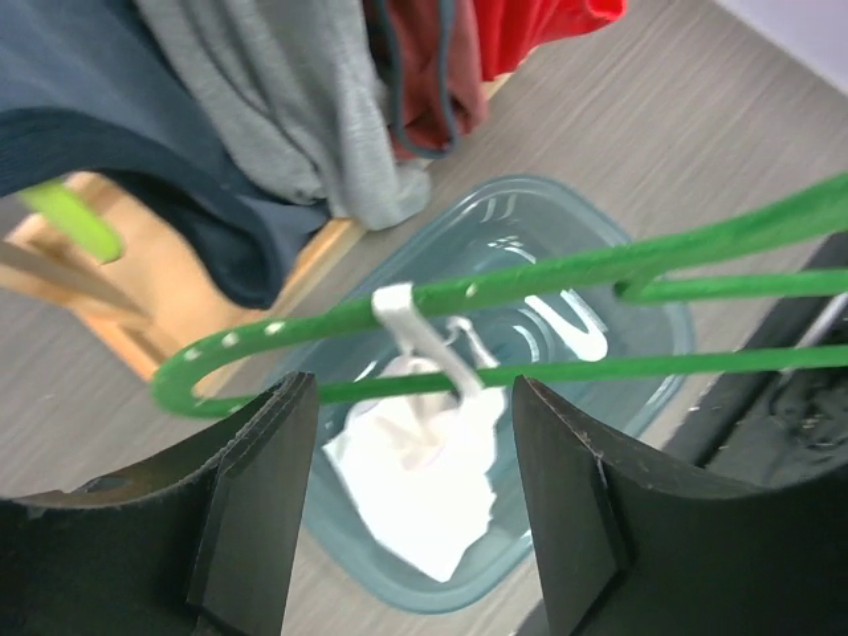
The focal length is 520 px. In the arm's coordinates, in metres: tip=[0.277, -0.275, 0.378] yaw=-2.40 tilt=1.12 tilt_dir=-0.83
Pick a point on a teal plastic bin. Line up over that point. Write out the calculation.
Teal plastic bin: at (513, 221)
Where the gripper would land: (420, 432)
Gap right in the image ≈ 0.091 m
Gap up in the image ≈ 0.196 m
Image right, in the arm's axes = (cos(yaw), sin(yaw)) = (cos(-2.40), sin(-2.40)) = (-0.737, -0.675)
Image up, in the arm's axes = (-sin(yaw), cos(yaw)) = (0.675, -0.737)
Move = gap right × image right + gap up × image up = 0.091 × (-0.737, -0.675) + 0.196 × (0.675, -0.737) = (0.065, -0.206) m
Target = tip + move = (0.277, -0.275) + (0.065, -0.206) = (0.342, -0.481) m
Length of the move = √(0.065² + (-0.206)²) = 0.216 m
Lined up already (within 0.02 m)? 0.216 ≥ 0.02, so no
